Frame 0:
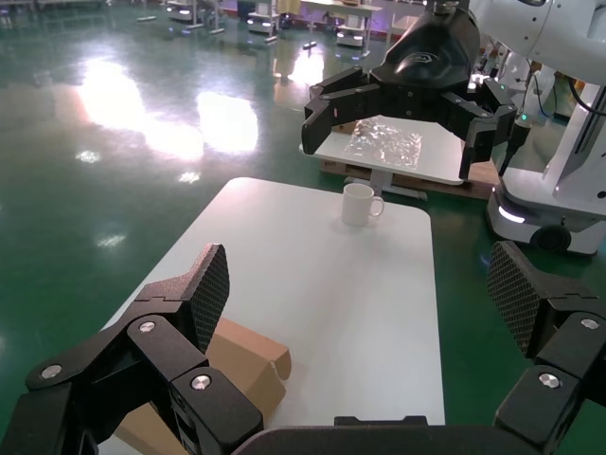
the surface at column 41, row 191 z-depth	1.151 m
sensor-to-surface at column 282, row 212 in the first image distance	1.096 m
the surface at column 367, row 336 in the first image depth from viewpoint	0.744 m
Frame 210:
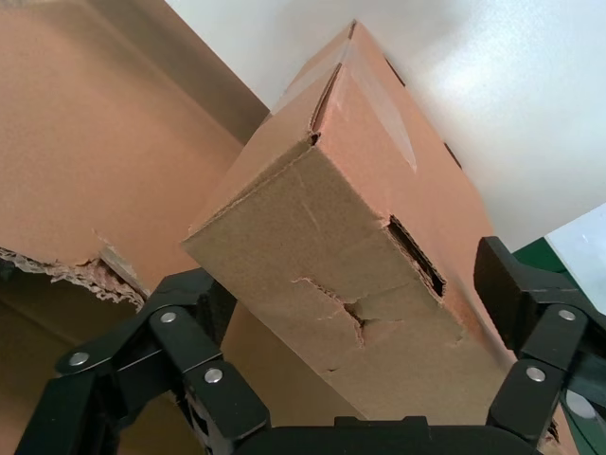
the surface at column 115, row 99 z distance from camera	0.298 m
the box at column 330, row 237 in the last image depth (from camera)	0.114 m
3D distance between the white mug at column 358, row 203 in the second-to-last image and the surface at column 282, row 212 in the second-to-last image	0.206 m
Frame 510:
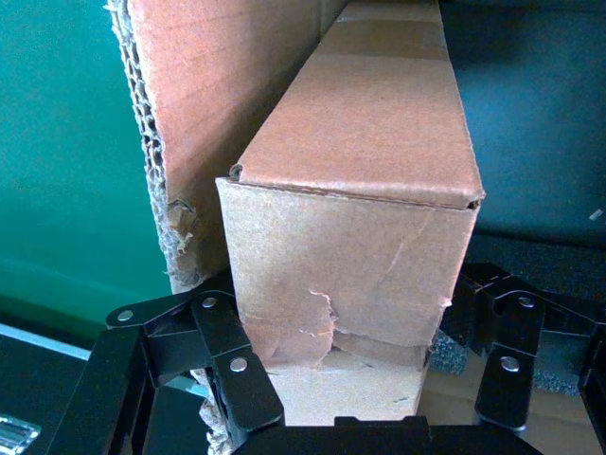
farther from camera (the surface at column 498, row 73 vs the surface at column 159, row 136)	the surface at column 498, row 73
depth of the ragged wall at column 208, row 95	0.120 m
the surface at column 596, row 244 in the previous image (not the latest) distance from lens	0.792 m
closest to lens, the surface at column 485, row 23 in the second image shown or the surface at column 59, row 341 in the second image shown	the surface at column 485, row 23 in the second image shown
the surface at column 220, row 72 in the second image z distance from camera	0.412 m
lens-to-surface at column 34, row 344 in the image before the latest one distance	0.438 m
